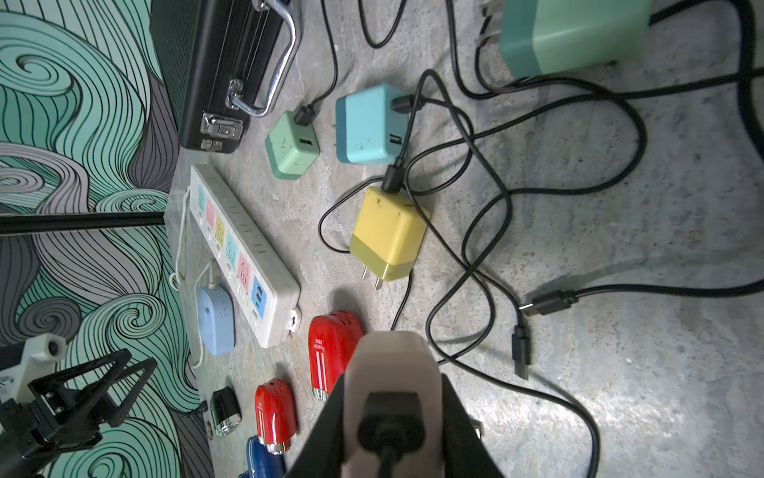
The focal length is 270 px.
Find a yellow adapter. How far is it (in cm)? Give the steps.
Pixel: (388, 232)
Edges: (355, 228), (419, 249)
Span in the image = √((419 − 355)² + (249 − 228)²) = 67 px
True span ≈ 4.4 cm
Depth = focal length × true span ÷ span in the image = 270 × 4.4 ÷ 67 = 17.7 cm
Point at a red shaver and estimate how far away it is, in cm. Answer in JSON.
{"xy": [330, 355], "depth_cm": 20.7}
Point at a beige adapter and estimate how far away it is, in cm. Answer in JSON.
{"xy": [393, 372], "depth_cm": 7.5}
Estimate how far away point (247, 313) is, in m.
0.315
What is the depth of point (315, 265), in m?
0.264
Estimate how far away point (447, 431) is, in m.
0.071
